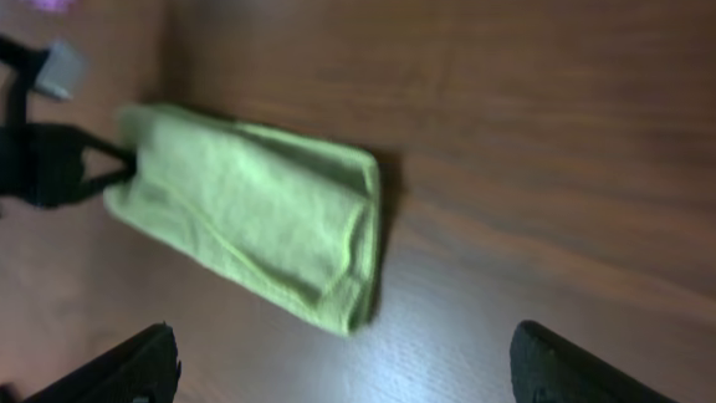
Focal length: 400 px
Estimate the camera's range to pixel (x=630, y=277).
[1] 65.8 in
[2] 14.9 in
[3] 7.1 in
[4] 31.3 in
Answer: [3]
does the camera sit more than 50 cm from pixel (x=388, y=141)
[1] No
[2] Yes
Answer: [1]
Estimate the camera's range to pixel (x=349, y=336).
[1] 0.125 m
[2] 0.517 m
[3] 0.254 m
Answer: [3]
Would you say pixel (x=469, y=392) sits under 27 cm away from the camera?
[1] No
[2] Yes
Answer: [2]
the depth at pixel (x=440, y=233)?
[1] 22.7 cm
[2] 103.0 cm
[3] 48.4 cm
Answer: [1]
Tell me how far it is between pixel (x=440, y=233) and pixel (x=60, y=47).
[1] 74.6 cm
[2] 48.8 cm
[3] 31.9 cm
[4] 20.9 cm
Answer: [3]
